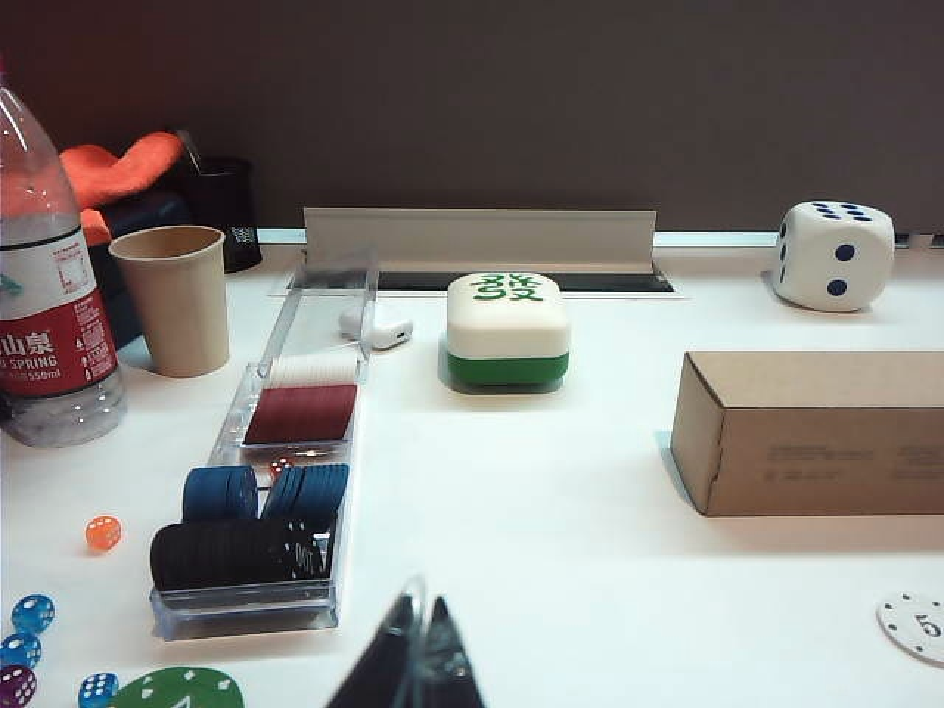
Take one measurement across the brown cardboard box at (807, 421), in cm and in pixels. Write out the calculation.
Physical size ~ 8.9 cm
Endpoints: (807, 351), (807, 514)
Apparent size = 514 - 351 = 163 px
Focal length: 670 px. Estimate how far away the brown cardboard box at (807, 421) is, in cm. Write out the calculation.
Distance from the camera = focal length * physical size / apparent size = 670 * 8.9 / 163 = 36.6 cm
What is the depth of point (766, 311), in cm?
60.3
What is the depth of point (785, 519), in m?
0.357
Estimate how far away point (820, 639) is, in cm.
28.9
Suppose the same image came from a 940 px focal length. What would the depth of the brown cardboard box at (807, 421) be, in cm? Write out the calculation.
Distance from the camera = focal length * physical size / apparent size = 940 * 8.9 / 163 = 51.3 cm
